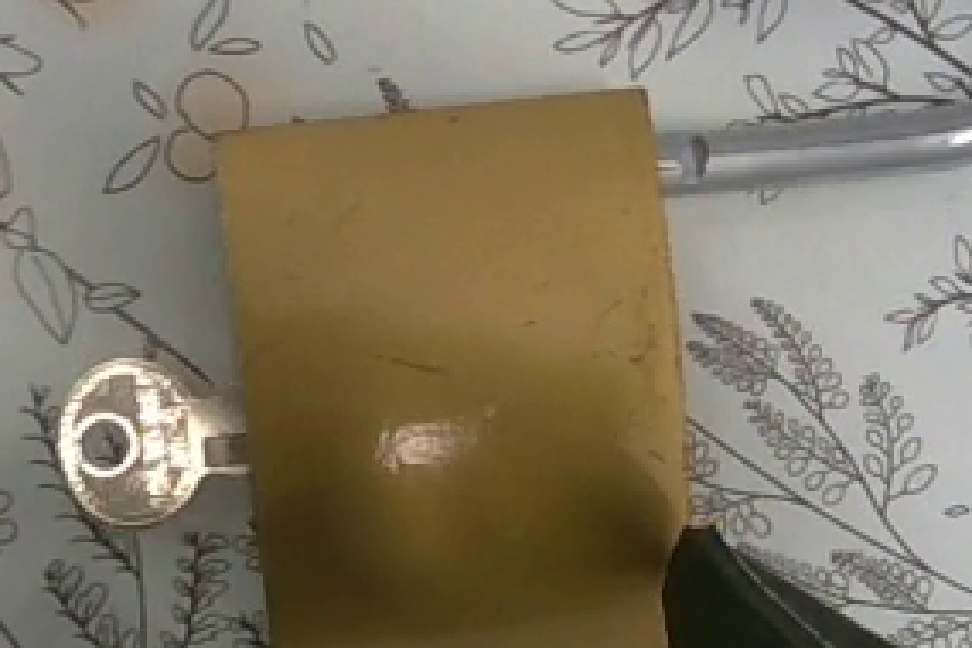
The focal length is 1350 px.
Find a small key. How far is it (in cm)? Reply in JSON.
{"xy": [141, 434], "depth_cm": 15.8}
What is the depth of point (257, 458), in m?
0.147
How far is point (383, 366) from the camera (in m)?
0.146
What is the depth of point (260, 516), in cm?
14.9
